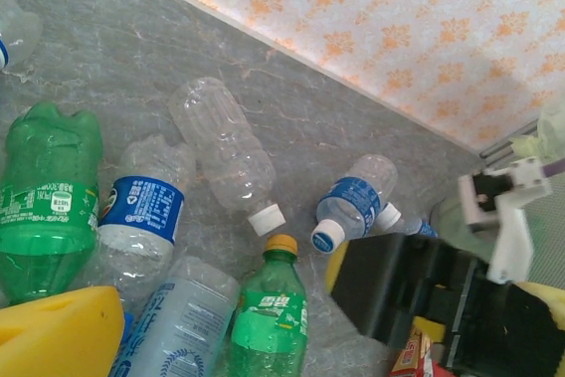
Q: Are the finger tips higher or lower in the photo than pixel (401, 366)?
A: Higher.
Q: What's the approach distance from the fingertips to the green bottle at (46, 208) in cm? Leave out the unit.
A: 13.1
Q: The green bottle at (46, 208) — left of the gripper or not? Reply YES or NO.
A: YES.
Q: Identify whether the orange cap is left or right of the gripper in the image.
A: left
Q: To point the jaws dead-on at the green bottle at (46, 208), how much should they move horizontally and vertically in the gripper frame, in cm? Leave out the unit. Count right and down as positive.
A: [-16.4, 5.9]
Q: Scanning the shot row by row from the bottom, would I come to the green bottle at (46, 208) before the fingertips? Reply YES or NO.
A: NO.
